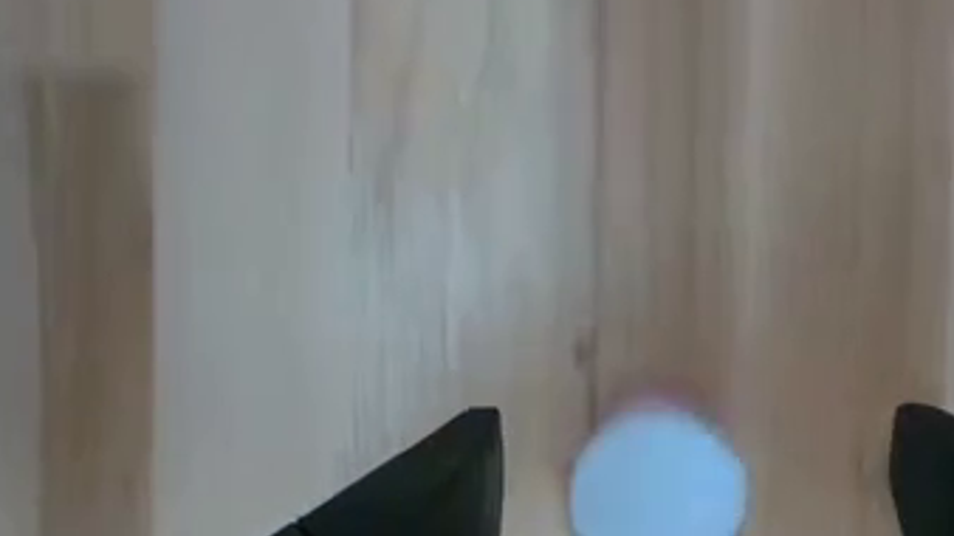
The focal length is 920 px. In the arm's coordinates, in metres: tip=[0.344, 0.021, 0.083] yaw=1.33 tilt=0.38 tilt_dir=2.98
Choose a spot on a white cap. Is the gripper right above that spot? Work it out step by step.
White cap: pixel (656, 492)
Where the gripper would land: (687, 422)
Offset right in the image: about -0.005 m
Offset up in the image: about -0.010 m
Image right, in the arm's axes = (cos(yaw), sin(yaw)) = (cos(1.33), sin(1.33)) = (0.238, 0.971)
Image up, in the arm's axes = (-sin(yaw), cos(yaw)) = (-0.971, 0.238)
Move = offset right * image right + offset up * image up = -0.005 * (0.238, 0.971) + (-0.010) * (-0.971, 0.238) = (0.009, -0.007) m
Goal = tip + move = (0.344, 0.021) + (0.009, -0.007) = (0.353, 0.014) m
Length of the move = sqrt(0.009^2 + (-0.007)^2) = 0.011 m
Lined up (within 0.02 m)? 0.011 < 0.02, so yes
